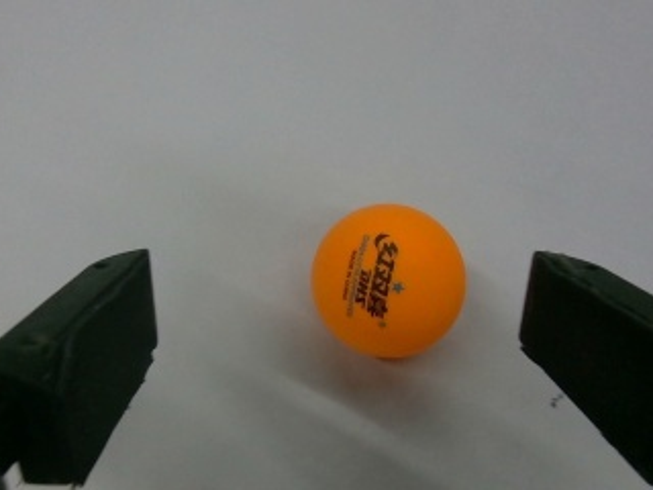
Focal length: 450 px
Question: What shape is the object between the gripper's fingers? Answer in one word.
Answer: Sphere

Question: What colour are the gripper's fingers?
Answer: The gripper's fingers are black.

Question: Distance from camera to the white table @ x=278, y=101 minus distance to the orange ball @ x=388, y=280: what is it?
Answer: approx. 7.6 cm

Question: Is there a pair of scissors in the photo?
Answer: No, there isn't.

